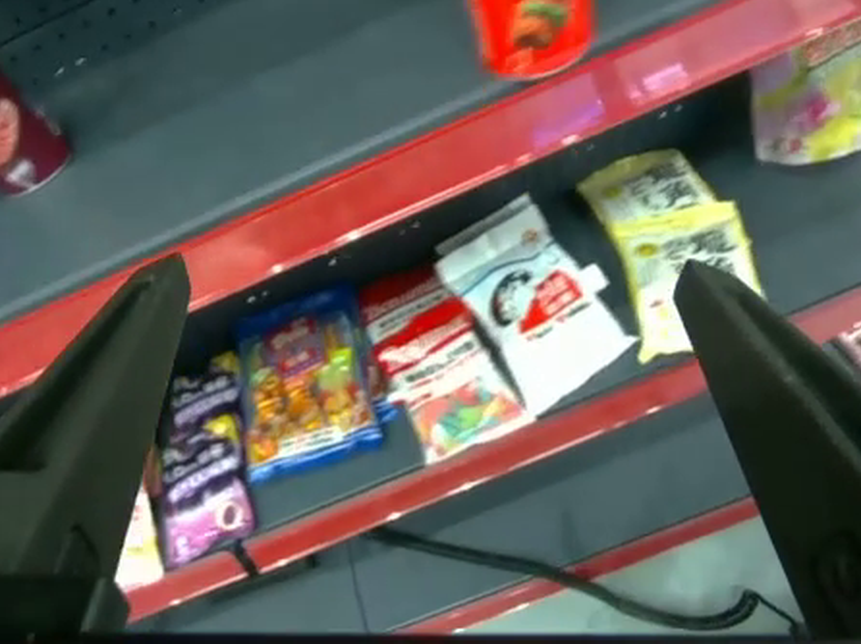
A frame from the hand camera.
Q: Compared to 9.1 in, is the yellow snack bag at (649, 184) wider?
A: No
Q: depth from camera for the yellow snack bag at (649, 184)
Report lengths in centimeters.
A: It's 78.5 cm away.
